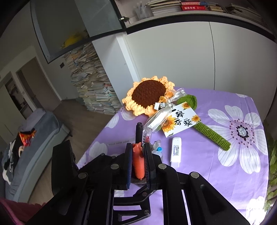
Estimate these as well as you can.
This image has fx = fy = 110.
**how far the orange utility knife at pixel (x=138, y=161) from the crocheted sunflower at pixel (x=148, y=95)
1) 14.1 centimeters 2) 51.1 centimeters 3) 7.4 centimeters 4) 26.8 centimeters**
4

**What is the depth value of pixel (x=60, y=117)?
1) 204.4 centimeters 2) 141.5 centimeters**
1

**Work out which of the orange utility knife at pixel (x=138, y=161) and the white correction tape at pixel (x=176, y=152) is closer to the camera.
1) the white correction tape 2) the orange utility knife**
2

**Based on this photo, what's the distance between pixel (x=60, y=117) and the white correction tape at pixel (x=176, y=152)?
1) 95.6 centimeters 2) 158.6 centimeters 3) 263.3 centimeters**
3

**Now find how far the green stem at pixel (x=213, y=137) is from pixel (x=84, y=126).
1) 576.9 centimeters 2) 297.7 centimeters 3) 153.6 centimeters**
3

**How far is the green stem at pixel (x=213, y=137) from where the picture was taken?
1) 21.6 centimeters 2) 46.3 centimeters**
1

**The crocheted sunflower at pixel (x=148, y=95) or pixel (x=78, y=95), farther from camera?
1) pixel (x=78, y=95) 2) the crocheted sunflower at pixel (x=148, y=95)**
1

